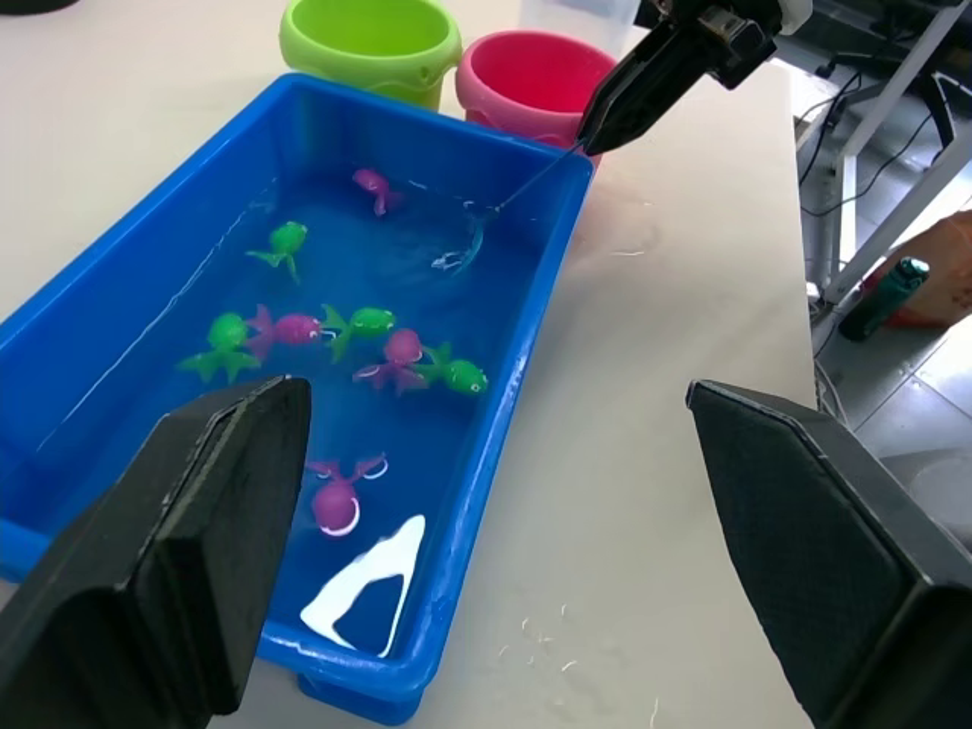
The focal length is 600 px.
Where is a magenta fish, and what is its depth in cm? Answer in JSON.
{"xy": [403, 348], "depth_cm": 29.7}
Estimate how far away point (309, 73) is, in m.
0.359
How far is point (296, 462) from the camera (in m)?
0.092
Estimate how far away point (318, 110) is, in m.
0.354
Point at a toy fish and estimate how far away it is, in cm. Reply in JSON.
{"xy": [228, 333], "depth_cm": 28.1}
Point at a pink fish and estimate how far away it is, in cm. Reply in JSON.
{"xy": [295, 327], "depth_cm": 29.5}
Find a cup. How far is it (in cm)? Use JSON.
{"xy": [362, 56], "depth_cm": 35.3}
